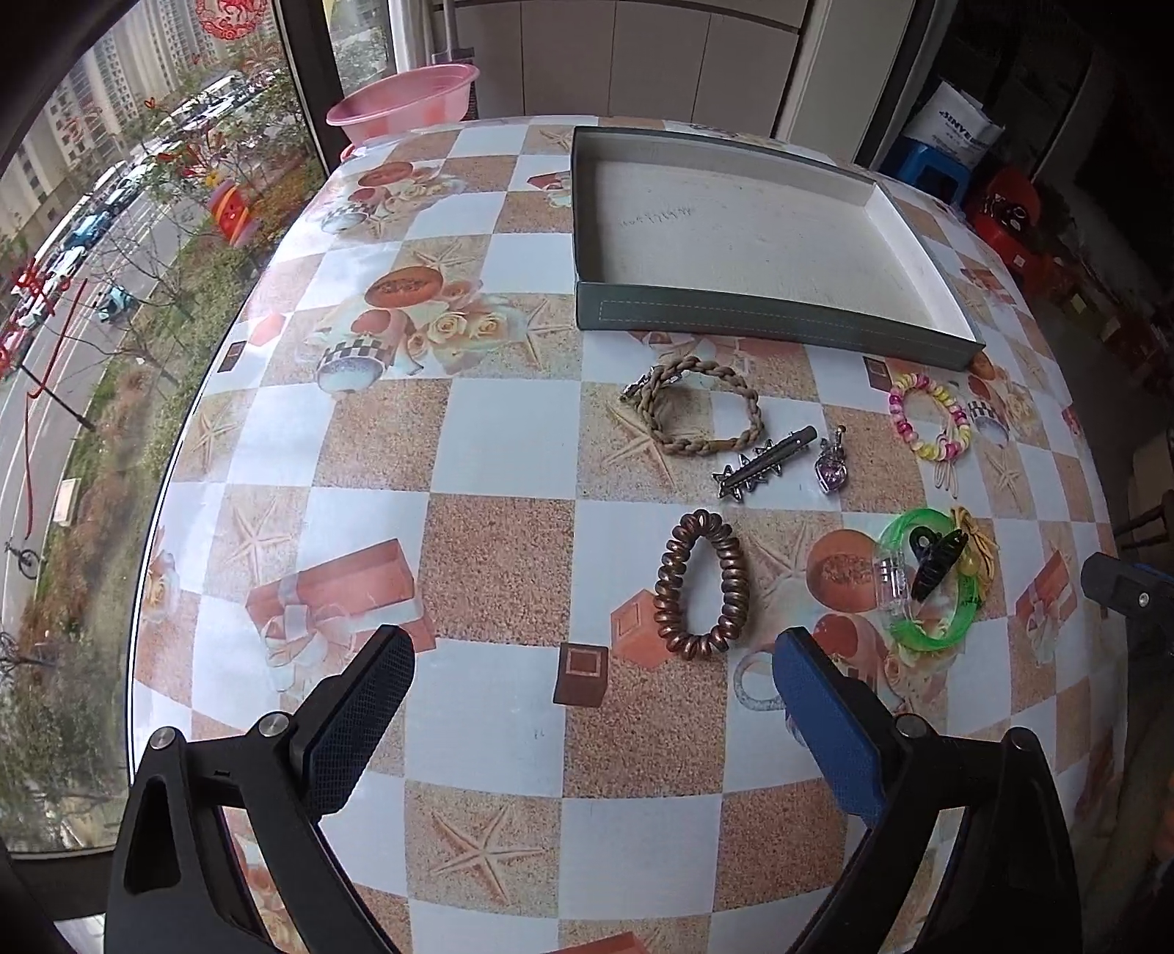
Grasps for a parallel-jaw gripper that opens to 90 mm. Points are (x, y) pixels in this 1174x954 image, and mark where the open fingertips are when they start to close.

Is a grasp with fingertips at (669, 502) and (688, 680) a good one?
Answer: Yes

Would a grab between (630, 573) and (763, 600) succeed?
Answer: Yes

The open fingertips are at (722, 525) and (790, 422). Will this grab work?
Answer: No

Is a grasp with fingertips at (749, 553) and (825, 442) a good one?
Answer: No

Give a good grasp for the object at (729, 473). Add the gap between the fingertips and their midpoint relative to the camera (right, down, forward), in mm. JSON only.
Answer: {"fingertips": [[635, 374], [784, 480]], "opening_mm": 90, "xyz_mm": [57, -37, 210]}

